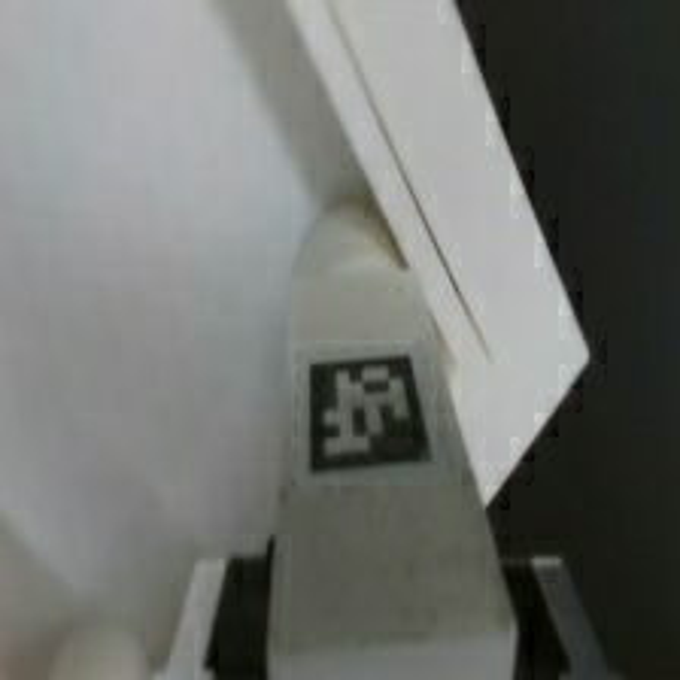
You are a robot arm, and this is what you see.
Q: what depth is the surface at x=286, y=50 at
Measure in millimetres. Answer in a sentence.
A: Seen from the camera, the surface at x=286, y=50 lies at a depth of 127 mm.
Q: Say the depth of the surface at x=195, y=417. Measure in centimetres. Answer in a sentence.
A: Seen from the camera, the surface at x=195, y=417 lies at a depth of 14.9 cm.
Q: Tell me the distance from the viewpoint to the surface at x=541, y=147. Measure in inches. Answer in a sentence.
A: Seen from the camera, the surface at x=541, y=147 lies at a depth of 5.7 in.
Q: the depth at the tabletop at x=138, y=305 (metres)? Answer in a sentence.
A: In camera coordinates, the tabletop at x=138, y=305 has a depth of 0.138 m.
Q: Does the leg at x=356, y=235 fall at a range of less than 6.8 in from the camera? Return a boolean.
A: true
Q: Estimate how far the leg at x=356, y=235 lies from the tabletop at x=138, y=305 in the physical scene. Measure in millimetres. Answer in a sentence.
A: The real-world distance between the tabletop at x=138, y=305 and the leg at x=356, y=235 is approximately 65 mm.
